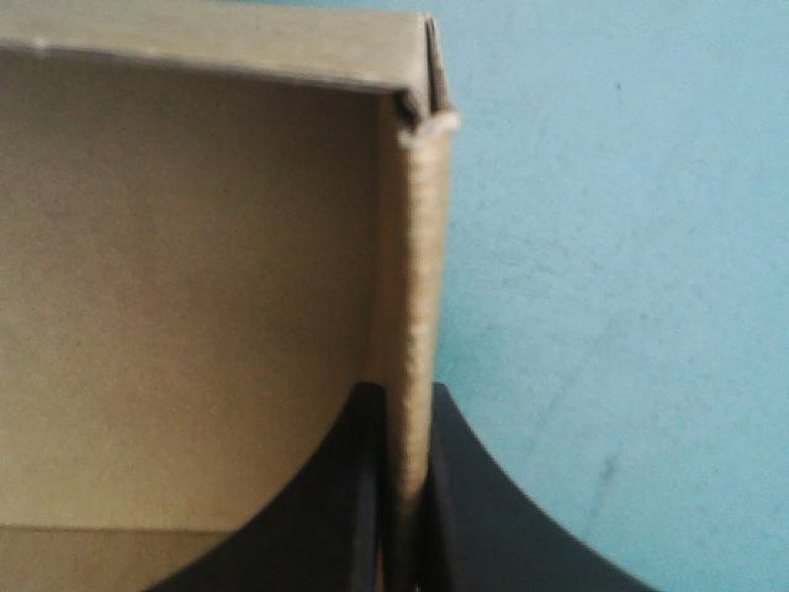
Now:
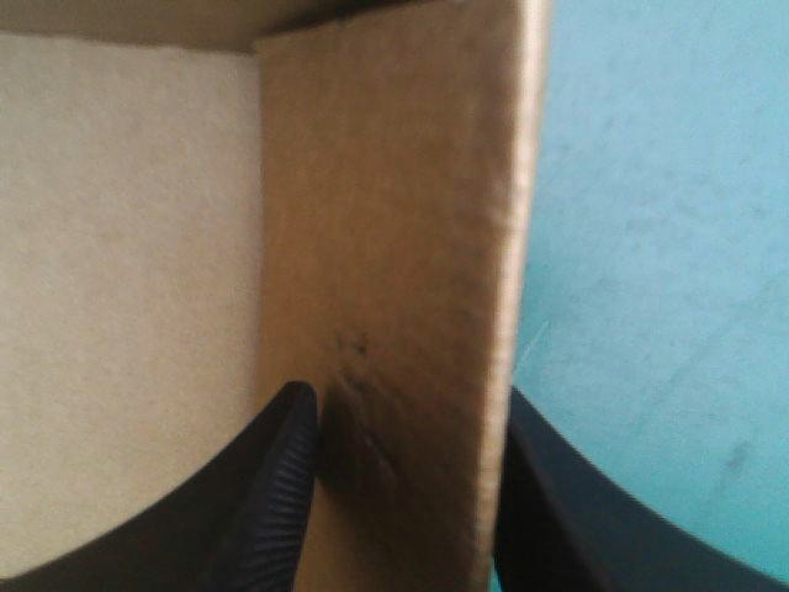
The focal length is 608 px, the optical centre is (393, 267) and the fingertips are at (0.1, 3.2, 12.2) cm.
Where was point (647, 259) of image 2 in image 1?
[520, 308]
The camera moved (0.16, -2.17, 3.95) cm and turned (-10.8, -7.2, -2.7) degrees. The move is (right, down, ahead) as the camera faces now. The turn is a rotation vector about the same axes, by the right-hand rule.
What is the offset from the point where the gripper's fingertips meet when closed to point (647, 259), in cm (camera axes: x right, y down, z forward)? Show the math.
Same point in image 1: (520, 308)
Lens distortion: small
Without the rotation = (520, 308) rotated by (10.8, 7.2, 2.7) degrees = (604, 200)
Parallax in y = 200 − 259 = -59 px
Pixels from centre = 200 − 267 = -67 px
Depth = (focal length × move down − pixels from centre × move ahead) / parallax = (608 × (-2.17) − (-67) × 3.95) / (-59) = (-1319.36 − (-264.65)) / (-59) = -1054.71 / (-59) = 17.9 cm
Right of the camera = (x − centre x) × depth / focal length = (647 − 393) × 17.9 / 608 = 7.5 cm
Down from the camera = (y − centre y) × depth / focal length = (259 − 267) × 17.9 / 608 = -0.2 cm
From the fingertips = (right, down, depth) − fingertips = (7.5, -0.2, 17.9) − (0.1, 3.2, 12.2) = (7.4, -3.4, 5.7) cm
Is that point where the fingertips would close? no
